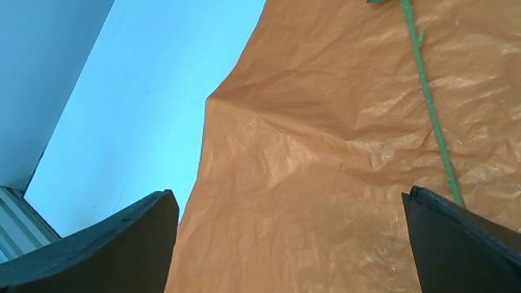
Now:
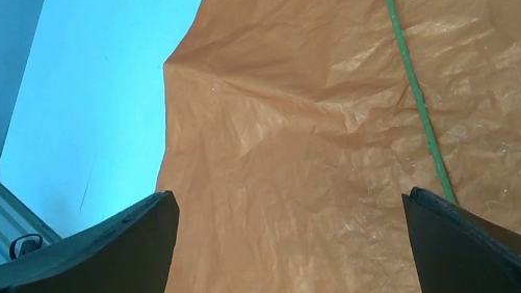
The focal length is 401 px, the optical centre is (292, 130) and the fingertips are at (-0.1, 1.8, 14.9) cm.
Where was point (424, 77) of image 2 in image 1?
[446, 124]
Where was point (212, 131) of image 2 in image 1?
[244, 163]
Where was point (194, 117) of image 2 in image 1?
[229, 149]
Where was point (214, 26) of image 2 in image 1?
[255, 70]
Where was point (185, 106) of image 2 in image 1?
[221, 138]
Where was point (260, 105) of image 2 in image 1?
[292, 141]
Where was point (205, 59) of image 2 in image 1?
[244, 97]
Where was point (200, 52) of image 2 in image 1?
[240, 91]
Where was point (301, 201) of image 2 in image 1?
[324, 231]
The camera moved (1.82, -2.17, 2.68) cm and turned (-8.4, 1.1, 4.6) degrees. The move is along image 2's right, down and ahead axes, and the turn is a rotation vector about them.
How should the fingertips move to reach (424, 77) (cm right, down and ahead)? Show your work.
Same point in image 1: (446, 124)
Lens distortion: small
Without the rotation = (446, 124) rotated by (8.4, -1.1, -4.6) degrees = (436, 53)
Disparity in y = 53 - 77 = -24 px
Pixels from centre = 53 - 130 = -77 px
Depth = (focal length * move down - pixels from centre * move ahead) / disparity = (401 * (-2.17) - (-77) * 2.68) / (-24) = (-870.17 - (-206.36)) / (-24) = -663.81 / (-24) = 27.7 cm
Right of the camera = (x - centre x) * depth / focal length = (424 - 292) * 27.7 / 401 = 9.1 cm
Down from the camera = (y - centre y) * depth / focal length = (77 - 130) * 27.7 / 401 = -3.7 cm
From the fingertips = (right, down, depth) - fingertips = (9.1, -3.7, 27.7) - (-0.1, 1.8, 14.9) = (9.2, -5.5, 12.8) cm
Between the fingers? no
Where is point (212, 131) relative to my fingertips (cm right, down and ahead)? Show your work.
Same point in image 1: (244, 163)
Lens distortion: small
Without the rotation = (244, 163) rotated by (8.4, -1.1, -4.6) degrees = (237, 108)
Disparity in x = 237 - 212 = 25 px
Pixels from centre = 237 - 292 = -55 px
Depth = (focal length * move right - pixels from centre * move ahead) / disparity = (401 * 1.82 - (-55) * 2.68) / 25 = (729.82 - (-147.4)) / 25 = 877.22 / 25 = 35.1 cm
Right of the camera = (x - centre x) * depth / focal length = (212 - 292) * 35.1 / 401 = -7.0 cm
Down from the camera = (y - centre y) * depth / focal length = (131 - 130) * 35.1 / 401 = 0.1 cm
From the fingertips = (right, down, depth) - fingertips = (-7.0, 0.1, 35.1) - (-0.1, 1.8, 14.9) = (-6.9, -1.7, 20.2) cm
Between the fingers? no
